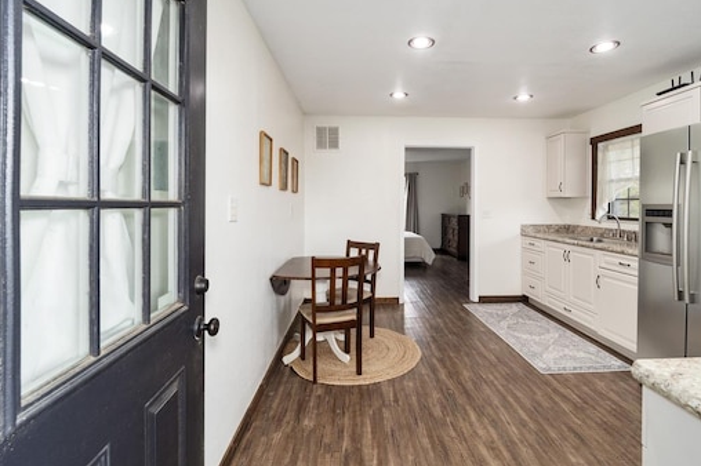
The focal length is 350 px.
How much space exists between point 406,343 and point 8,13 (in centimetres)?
325

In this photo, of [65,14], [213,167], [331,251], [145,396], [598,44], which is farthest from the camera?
[331,251]

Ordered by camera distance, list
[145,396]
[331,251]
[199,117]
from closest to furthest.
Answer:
[145,396], [199,117], [331,251]

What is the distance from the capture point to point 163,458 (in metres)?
0.94

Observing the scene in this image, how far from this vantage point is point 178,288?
1.07m

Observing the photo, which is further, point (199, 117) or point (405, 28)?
point (405, 28)

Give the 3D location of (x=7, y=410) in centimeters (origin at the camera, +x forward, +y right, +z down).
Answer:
(51, -44, 23)

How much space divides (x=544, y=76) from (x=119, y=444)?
361 cm

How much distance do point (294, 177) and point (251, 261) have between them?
177 cm

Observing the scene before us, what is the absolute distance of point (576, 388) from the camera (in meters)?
2.47

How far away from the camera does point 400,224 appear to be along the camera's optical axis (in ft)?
15.1

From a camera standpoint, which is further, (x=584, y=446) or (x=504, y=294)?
(x=504, y=294)

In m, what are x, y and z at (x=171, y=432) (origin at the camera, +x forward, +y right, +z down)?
(0.98, -0.45, 0.51)

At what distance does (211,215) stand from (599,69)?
3.26m

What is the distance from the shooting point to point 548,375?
266cm

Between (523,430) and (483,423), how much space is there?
0.22 m

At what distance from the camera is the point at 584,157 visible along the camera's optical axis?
4.06m

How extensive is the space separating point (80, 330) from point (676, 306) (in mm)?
3100

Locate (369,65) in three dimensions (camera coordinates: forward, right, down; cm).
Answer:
(282, 16, -139)

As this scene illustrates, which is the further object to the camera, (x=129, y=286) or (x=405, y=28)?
(x=405, y=28)

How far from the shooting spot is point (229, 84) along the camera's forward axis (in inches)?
69.7

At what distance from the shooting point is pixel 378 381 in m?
2.62

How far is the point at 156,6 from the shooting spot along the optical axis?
924 mm
